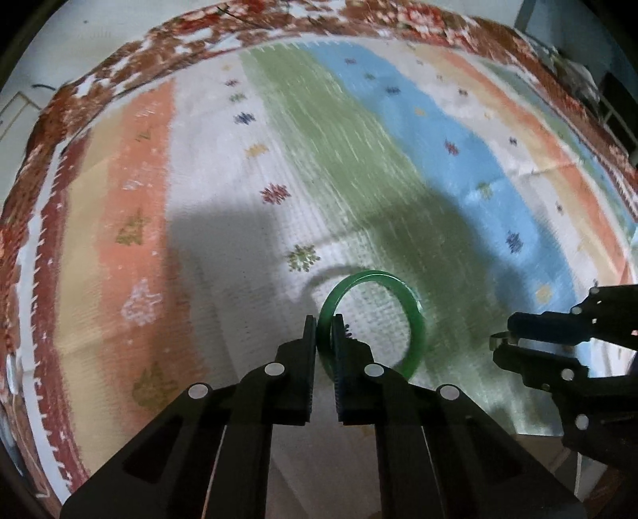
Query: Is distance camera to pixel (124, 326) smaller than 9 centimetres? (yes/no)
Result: no
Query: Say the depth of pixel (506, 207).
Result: ~19 centimetres
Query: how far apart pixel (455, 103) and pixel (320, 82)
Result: ~20 centimetres
